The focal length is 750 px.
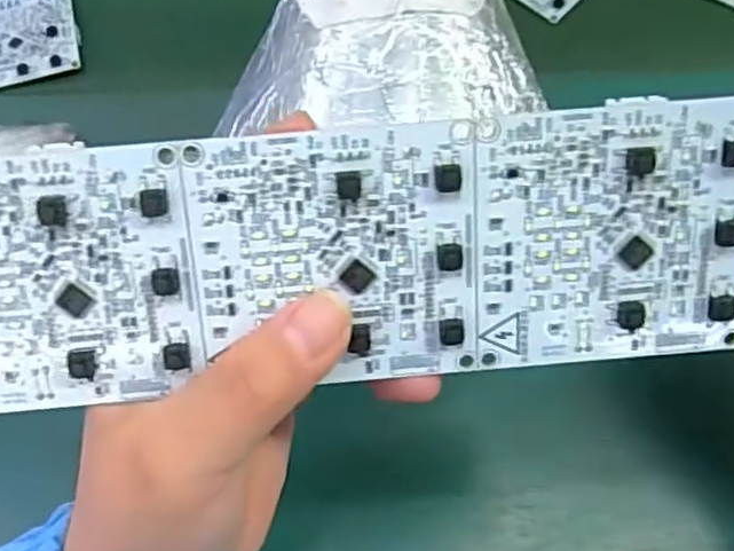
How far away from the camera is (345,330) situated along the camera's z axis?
184mm

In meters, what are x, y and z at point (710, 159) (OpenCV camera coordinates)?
(0.084, -0.028, 0.187)

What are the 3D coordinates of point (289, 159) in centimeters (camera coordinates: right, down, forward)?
(-1.9, -2.8, 17.8)

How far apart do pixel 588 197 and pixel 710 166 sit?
0.031 m

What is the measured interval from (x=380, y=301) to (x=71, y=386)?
0.083 m

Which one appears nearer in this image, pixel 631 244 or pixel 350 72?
pixel 631 244

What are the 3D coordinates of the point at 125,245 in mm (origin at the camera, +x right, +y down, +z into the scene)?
(-59, -7, 181)

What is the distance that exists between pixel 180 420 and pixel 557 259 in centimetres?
10.2

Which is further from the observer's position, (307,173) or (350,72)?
(350,72)

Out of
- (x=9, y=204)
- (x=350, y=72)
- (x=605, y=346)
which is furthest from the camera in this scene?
(x=350, y=72)

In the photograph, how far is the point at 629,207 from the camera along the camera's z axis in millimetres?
190

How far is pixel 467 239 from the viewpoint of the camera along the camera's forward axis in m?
0.189

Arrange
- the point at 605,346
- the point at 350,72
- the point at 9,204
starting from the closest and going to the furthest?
the point at 9,204 < the point at 605,346 < the point at 350,72

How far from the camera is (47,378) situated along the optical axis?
0.190 metres

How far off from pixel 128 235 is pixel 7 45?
339 millimetres

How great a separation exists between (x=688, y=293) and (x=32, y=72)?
39.3 centimetres

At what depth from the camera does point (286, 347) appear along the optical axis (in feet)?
0.590

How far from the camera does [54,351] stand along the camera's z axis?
0.188 meters

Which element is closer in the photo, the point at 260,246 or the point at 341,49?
the point at 260,246

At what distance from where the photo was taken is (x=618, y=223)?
0.191 metres

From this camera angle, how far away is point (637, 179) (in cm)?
18.7

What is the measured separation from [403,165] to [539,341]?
60 millimetres

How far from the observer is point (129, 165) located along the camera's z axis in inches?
6.90
